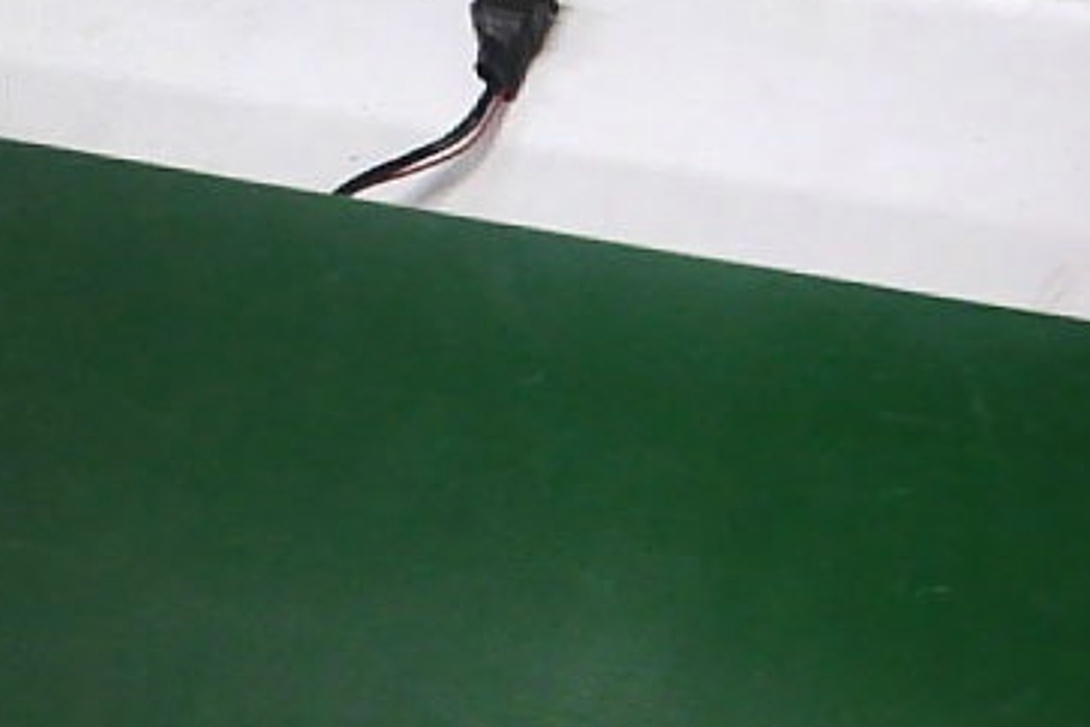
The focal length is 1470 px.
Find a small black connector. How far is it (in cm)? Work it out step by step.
Position in the image: (514, 7)
Opposite edges: (471, 15), (541, 42)
Apparent span = sqrt((541 - 471)^2 + (42 - 15)^2) = 75 px
Actual span: about 2.2 cm
Distance from the camera = focal length * actual span / apparent span = 1470 * 2.2 / 75 = 43.1 cm
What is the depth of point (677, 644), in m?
0.295
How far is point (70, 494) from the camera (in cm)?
31.5
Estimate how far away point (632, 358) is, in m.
0.322
